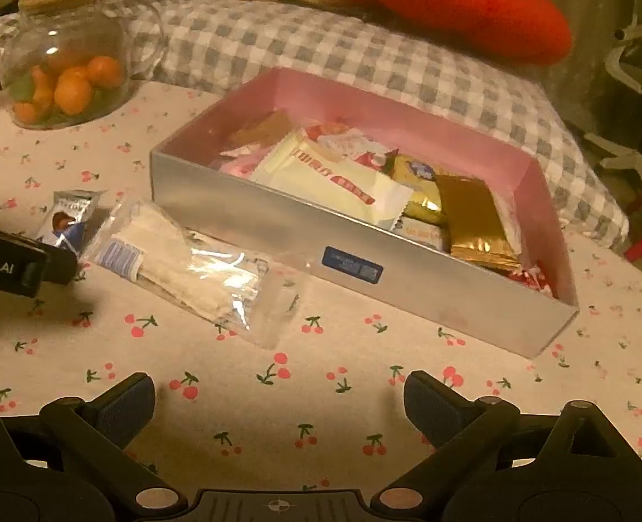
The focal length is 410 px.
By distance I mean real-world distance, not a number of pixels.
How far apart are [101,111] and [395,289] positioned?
310 millimetres

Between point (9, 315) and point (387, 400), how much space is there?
0.645 feet

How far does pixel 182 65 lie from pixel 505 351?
0.388 meters

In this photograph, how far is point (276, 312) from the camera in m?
0.207

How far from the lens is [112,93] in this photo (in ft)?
1.097

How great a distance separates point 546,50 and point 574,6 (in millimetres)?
1503

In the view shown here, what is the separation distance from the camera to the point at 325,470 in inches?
6.02

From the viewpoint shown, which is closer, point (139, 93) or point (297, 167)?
point (297, 167)

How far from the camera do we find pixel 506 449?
7.6cm

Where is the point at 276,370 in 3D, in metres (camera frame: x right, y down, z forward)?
(-0.020, 0.050, 0.184)

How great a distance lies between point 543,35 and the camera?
41.0cm

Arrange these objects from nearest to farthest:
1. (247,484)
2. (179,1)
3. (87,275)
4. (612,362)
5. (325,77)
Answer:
1. (247,484)
2. (87,275)
3. (612,362)
4. (325,77)
5. (179,1)

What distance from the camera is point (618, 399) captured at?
0.209 m

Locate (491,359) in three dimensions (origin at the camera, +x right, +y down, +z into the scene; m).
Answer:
(0.096, 0.053, 0.213)

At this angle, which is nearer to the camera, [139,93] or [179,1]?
[139,93]

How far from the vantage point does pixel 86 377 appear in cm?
15.9

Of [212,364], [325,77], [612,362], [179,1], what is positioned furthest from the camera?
[179,1]

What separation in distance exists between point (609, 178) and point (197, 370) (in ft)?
6.000

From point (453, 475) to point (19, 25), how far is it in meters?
0.447

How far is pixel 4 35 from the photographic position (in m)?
0.338

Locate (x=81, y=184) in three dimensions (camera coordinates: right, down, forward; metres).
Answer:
(-0.170, -0.056, 0.258)

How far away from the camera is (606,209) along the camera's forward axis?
34.3cm

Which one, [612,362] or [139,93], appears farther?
[139,93]
